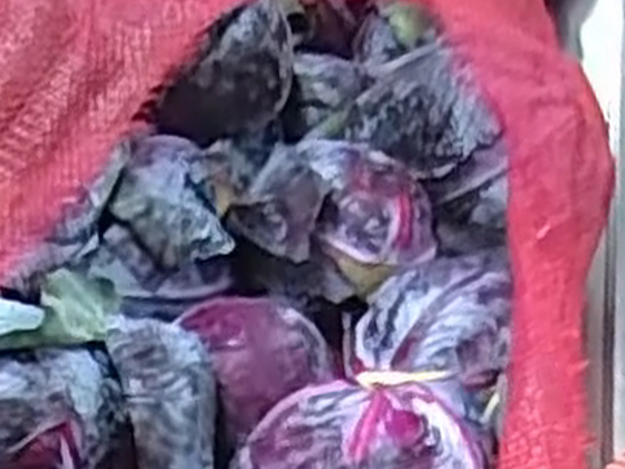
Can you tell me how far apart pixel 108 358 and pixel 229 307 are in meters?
0.078

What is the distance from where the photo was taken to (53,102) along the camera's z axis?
29.02 inches

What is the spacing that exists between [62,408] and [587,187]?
375mm

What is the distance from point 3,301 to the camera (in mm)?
676

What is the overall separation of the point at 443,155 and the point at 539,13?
171 millimetres

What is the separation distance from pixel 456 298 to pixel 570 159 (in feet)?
0.486

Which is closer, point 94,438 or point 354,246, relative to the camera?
point 94,438

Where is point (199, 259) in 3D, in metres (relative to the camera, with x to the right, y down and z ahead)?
(-0.072, 0.016, 0.765)

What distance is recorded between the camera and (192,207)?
759 millimetres

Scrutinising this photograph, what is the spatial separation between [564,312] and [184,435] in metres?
0.217

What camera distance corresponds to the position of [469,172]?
2.671ft

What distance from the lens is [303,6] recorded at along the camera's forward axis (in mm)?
929

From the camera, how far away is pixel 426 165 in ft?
2.704

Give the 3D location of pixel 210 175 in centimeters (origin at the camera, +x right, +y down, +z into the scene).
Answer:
(-6.6, -3.8, 78.2)

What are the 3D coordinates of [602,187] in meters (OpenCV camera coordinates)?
(0.186, -0.029, 0.825)

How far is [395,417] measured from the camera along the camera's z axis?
0.613 metres

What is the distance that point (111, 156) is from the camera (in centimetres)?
74.7

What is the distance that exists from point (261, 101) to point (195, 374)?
0.740 feet

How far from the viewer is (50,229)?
725 mm
